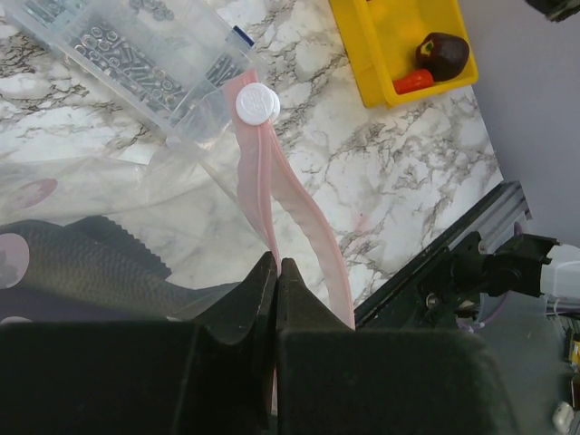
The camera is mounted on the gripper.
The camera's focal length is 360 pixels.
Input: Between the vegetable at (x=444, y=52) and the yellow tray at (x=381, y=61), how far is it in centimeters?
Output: 15.6
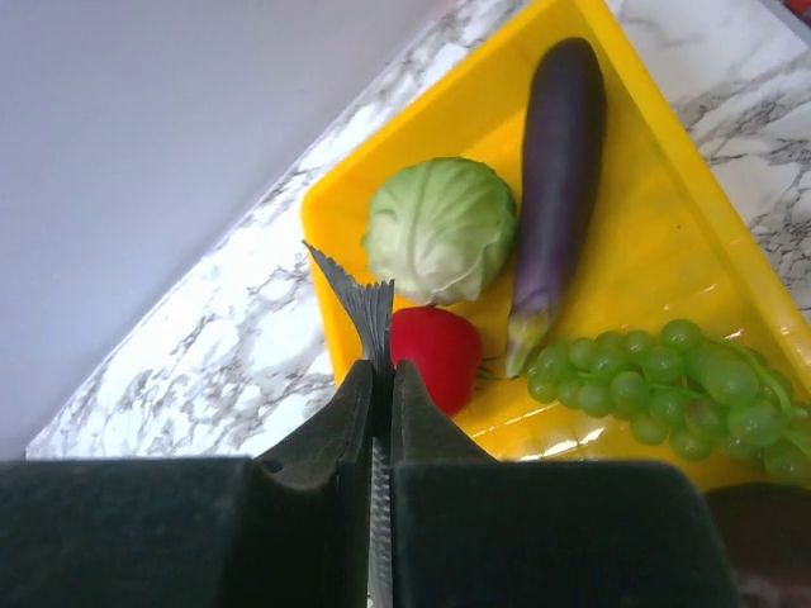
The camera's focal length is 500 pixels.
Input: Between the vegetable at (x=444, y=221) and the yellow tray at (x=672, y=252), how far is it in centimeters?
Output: 12.8
